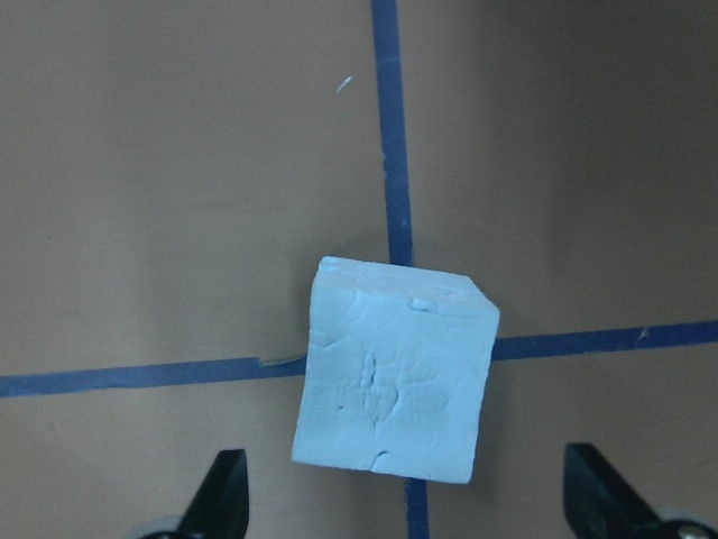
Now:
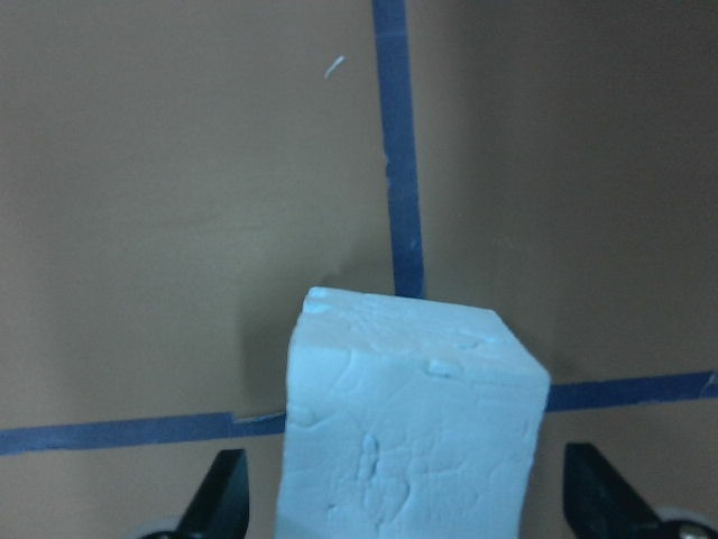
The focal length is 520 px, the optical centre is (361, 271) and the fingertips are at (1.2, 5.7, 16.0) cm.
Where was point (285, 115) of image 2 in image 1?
[305, 121]
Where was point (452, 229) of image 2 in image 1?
[435, 212]
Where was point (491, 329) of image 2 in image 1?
[463, 286]
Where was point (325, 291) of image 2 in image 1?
[335, 259]
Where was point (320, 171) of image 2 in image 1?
[331, 165]
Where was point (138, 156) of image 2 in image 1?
[189, 151]
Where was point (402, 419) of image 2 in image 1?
[393, 341]
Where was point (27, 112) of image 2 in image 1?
[104, 115]
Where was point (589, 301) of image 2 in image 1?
[543, 270]
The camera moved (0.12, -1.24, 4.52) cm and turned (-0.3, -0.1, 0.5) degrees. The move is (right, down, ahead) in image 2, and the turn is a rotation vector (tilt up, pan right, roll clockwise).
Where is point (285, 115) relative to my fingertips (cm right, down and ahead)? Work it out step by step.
Same point in image 1: (305, 121)
Lens distortion: small
With the camera's turn undone = (305, 121) rotated by (0.3, 0.1, -0.5) degrees = (305, 119)
Parallax in x = 305 - 285 = 20 px
Pixels from centre = 305 - 361 = -56 px
Depth = (focal length · move right - pixels from centre · move ahead) / parallax = (520 · 0.12 - (-56) · 4.52) / 20 = (62.4 - (-253.12)) / 20 = 315.52 / 20 = 15.8 cm
Right of the camera = (x - centre x) · depth / focal length = (285 - 361) · 15.8 / 520 = -2.3 cm
Down from the camera = (y - centre y) · depth / focal length = (115 - 271) · 15.8 / 520 = -4.7 cm
Offset = (right, down, depth) - fingertips = (-2.3, -4.7, 15.8) - (1.2, 5.7, 16.0) = (-3.5, -10.4, -0.2) cm
Between the fingers? no
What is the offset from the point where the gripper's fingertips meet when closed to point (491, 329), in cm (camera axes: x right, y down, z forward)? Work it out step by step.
Same point in image 1: (463, 286)
Lens distortion: small
With the camera's turn undone = (463, 286) rotated by (0.3, 0.1, -0.5) degrees = (464, 282)
Parallax in y = 282 - 329 = -47 px
Pixels from centre = 282 - 271 = 11 px
Depth = (focal length · move down - pixels from centre · move ahead) / parallax = (520 · (-1.24) - 11 · 4.52) / (-47) = (-644.8 - 49.72) / (-47) = -694.52 / (-47) = 14.8 cm
Right of the camera = (x - centre x) · depth / focal length = (491 - 361) · 14.8 / 520 = 3.7 cm
Down from the camera = (y - centre y) · depth / focal length = (329 - 271) · 14.8 / 520 = 1.7 cm
Offset = (right, down, depth) - fingertips = (3.7, 1.7, 14.8) - (1.2, 5.7, 16.0) = (2.5, -4.0, -1.2) cm
Between the fingers? no
